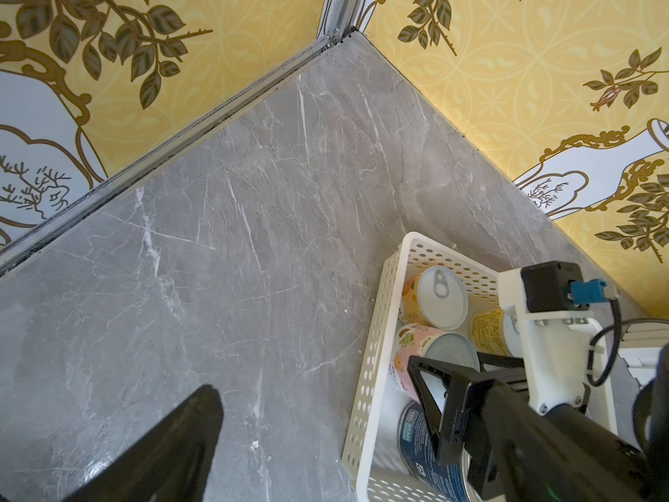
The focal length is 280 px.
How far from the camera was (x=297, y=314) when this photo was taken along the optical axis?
1.136 ft

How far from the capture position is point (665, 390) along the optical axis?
0.11m

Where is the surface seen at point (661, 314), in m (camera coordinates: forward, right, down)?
(0.584, 0.727, 0.134)

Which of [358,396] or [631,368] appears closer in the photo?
[358,396]

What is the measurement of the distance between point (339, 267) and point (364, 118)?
0.26 m

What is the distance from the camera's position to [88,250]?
302 millimetres

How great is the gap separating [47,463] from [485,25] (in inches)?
28.67

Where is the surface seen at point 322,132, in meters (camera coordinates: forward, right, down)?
(0.441, -0.017, -0.176)

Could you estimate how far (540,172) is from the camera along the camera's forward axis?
0.54m

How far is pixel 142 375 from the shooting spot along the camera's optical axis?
11.24 inches

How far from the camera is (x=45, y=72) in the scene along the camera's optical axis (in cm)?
24.0

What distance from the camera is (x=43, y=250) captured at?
0.29 m

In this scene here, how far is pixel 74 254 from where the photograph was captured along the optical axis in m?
0.30

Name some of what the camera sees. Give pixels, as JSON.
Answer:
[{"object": "pink-labelled can", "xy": [402, 361]}]

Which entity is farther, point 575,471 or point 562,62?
point 562,62

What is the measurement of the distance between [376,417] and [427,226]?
11.25 inches

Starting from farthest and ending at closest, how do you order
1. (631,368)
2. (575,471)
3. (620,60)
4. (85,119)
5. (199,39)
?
(631,368) → (620,60) → (199,39) → (85,119) → (575,471)

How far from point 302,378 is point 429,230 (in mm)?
284
